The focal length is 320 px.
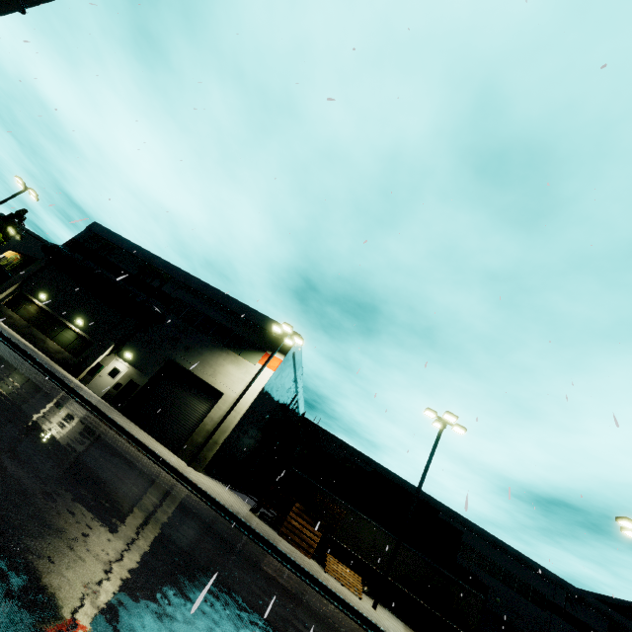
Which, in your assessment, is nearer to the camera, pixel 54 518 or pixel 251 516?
pixel 54 518

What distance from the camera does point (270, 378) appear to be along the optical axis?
72.0 ft

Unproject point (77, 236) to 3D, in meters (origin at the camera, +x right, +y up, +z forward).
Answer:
(-21.63, 7.21, 28.66)

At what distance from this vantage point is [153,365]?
2230 cm

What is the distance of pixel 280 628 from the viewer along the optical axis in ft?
18.2

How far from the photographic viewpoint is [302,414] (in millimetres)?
40156

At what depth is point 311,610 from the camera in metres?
8.05

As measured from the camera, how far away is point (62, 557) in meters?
3.28

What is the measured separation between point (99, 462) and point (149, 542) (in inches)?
133

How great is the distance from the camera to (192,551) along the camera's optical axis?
6.12 metres

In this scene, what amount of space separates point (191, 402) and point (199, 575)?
1729 cm

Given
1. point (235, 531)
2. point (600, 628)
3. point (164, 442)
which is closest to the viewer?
point (235, 531)

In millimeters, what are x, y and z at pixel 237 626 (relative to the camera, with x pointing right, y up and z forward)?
(-1117, -4419, 4496)

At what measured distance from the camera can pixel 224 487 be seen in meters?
20.9

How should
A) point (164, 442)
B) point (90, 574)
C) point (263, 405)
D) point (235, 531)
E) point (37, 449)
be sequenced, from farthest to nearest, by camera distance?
point (263, 405) > point (164, 442) > point (235, 531) > point (37, 449) > point (90, 574)

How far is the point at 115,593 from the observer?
3.31 meters

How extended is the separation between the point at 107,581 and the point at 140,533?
205 cm

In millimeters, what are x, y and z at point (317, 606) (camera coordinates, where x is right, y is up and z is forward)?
(42, -8168, 8875)

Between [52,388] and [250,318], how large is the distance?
1301cm

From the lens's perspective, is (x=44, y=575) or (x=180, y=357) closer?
(x=44, y=575)

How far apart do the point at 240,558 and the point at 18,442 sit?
19.1ft

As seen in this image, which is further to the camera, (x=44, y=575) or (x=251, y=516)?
(x=251, y=516)

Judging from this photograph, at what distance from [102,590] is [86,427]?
8.90 m
